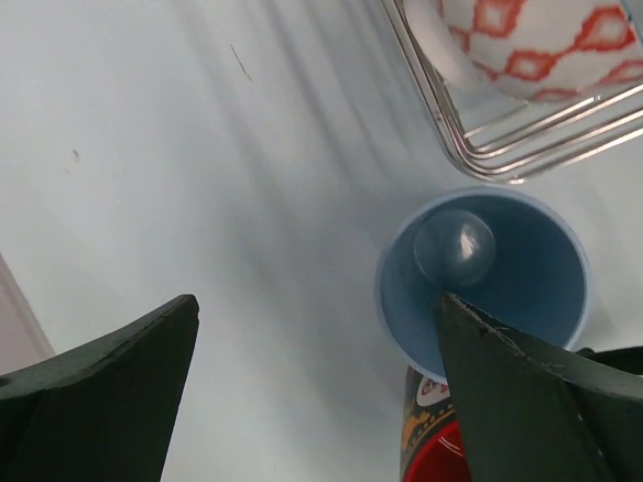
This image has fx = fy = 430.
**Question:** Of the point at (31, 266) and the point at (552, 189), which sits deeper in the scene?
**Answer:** the point at (31, 266)

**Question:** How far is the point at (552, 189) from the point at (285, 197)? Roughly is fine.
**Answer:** approximately 16cm

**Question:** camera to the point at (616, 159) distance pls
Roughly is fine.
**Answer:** approximately 24cm

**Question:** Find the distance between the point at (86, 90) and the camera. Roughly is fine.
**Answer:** approximately 30cm

